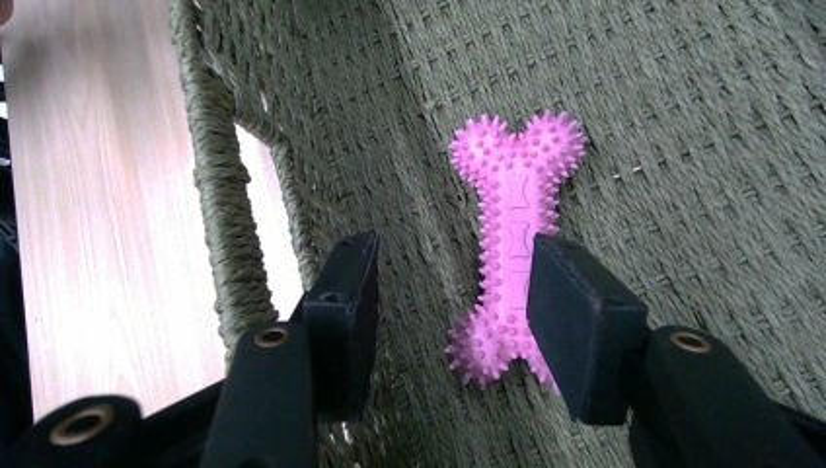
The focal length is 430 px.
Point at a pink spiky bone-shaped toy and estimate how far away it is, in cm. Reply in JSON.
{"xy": [515, 166], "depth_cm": 17.8}
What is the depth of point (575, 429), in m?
0.177
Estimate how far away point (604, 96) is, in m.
0.203
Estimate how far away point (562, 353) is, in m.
0.081
